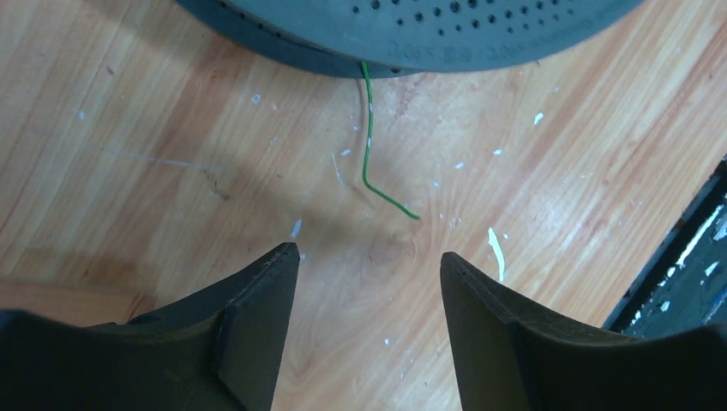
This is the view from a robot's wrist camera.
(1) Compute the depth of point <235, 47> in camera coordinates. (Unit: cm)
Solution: 13.0 centimeters
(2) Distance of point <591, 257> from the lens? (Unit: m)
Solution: 0.220 meters
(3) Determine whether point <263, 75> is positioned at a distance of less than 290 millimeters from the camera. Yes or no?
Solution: Yes
